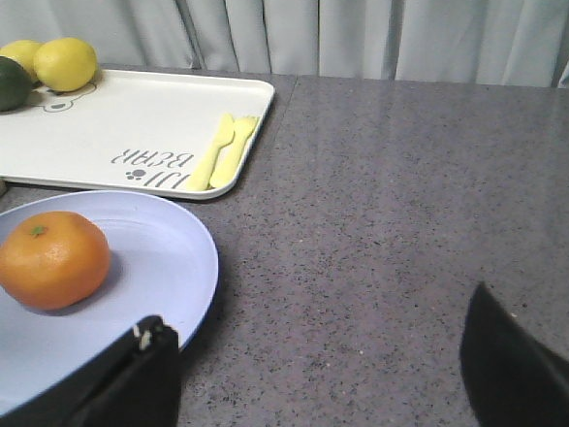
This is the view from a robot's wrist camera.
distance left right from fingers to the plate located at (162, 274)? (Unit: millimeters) left 122
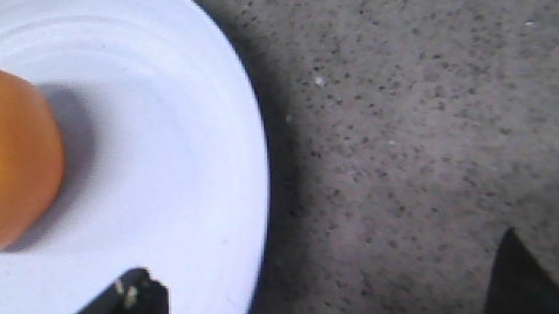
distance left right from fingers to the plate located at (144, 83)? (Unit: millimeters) left 75
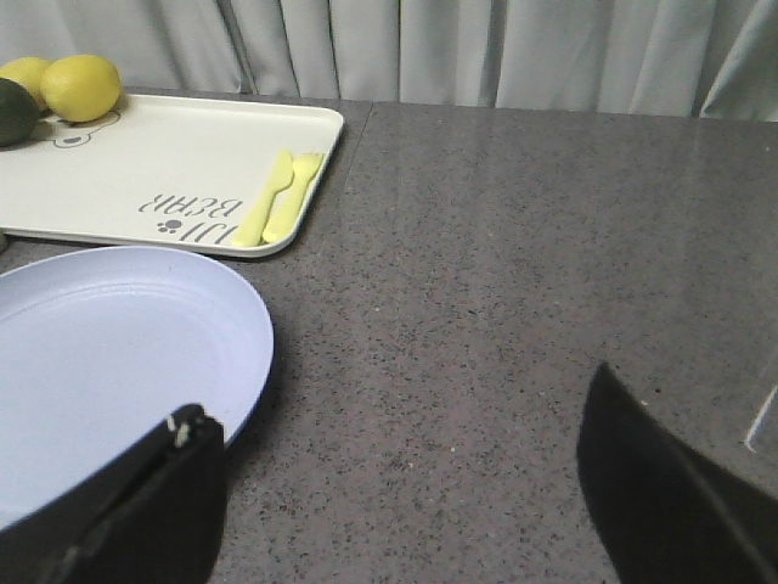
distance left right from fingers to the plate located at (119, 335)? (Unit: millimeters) left 180
